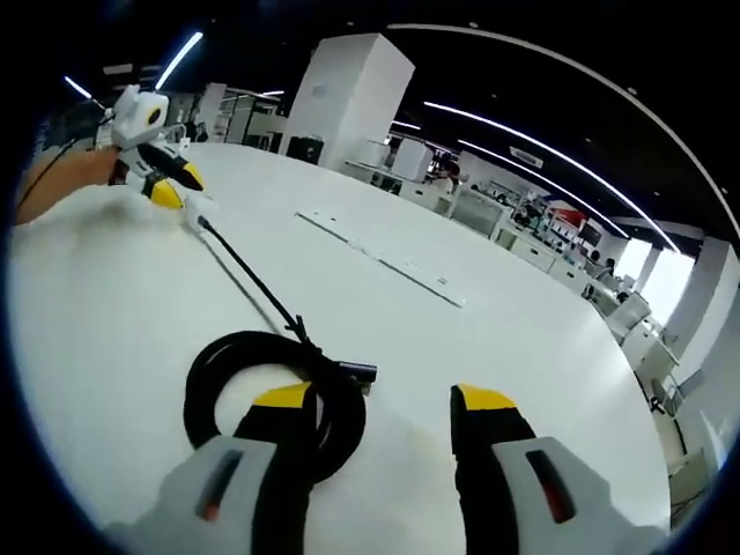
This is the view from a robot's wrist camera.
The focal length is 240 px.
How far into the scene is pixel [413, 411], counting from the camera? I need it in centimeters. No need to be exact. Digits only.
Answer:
14
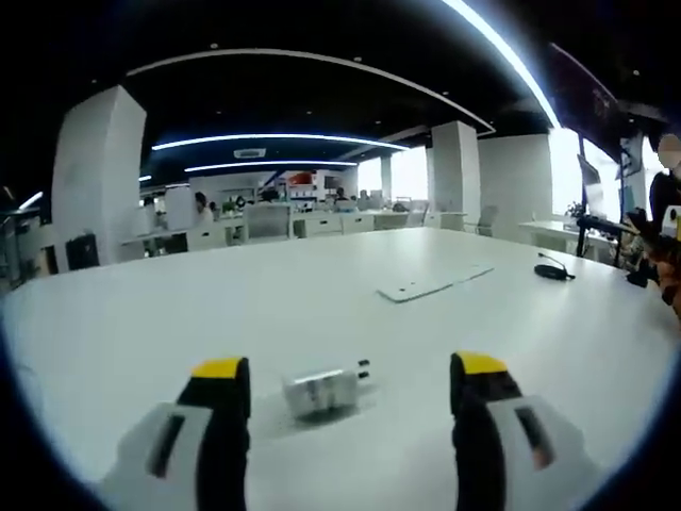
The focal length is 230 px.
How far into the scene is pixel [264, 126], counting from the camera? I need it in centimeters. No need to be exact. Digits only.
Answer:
380
